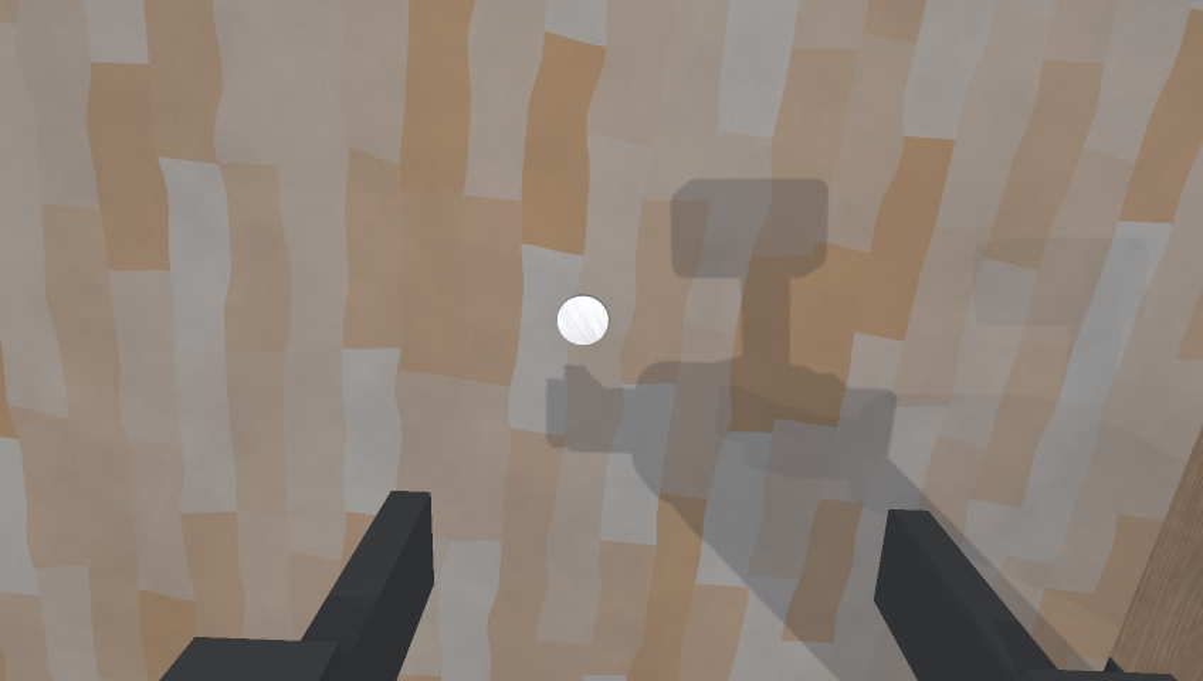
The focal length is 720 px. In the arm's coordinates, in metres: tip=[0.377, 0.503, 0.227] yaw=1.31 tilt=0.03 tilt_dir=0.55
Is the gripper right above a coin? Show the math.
Coin: pixel (582, 319)
Where the gripper would land: (623, 314)
Error right in the image ≈ -0.015 m
Error up in the image ≈ -0.001 m
Image right, in the arm's axes = (cos(yaw), sin(yaw)) = (cos(1.31), sin(1.31)) = (0.258, 0.966)
Image up, in the arm's axes = (-sin(yaw), cos(yaw)) = (-0.966, 0.258)
Move = error right × image right + error up × image up = -0.015 × (0.258, 0.966) + (-0.001) × (-0.966, 0.258) = (-0.003, -0.015) m
Target = tip + move = (0.377, 0.503) + (-0.003, -0.015) = (0.374, 0.488) m
Length of the move = √((-0.003)² + (-0.015)²) = 0.015 m
Lined up (within 0.02 m)? 0.015 < 0.02, so yes
